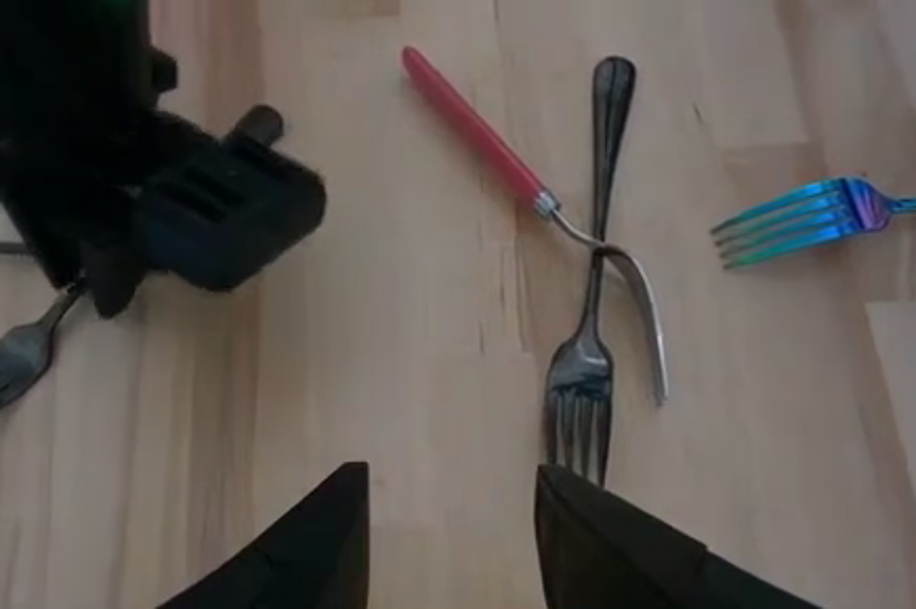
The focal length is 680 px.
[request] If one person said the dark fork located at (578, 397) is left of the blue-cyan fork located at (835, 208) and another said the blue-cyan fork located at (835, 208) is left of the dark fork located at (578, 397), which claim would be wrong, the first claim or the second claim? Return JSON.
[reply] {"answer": "the second claim"}
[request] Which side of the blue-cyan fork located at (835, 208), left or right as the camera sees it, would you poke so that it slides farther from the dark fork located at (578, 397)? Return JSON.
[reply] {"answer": "left"}
